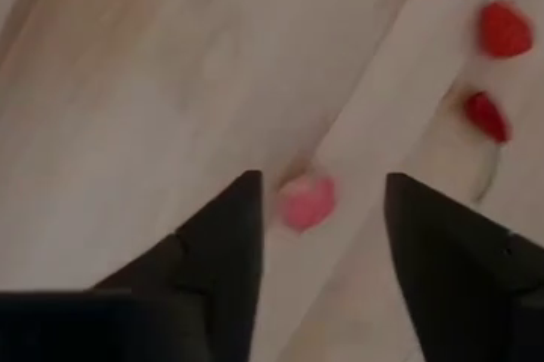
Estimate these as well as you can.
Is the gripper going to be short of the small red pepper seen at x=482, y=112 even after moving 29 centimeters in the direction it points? no
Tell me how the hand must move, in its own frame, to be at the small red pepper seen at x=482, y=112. right by 8.9 centimeters, down by 2.5 centimeters, forward by 13.0 centimeters
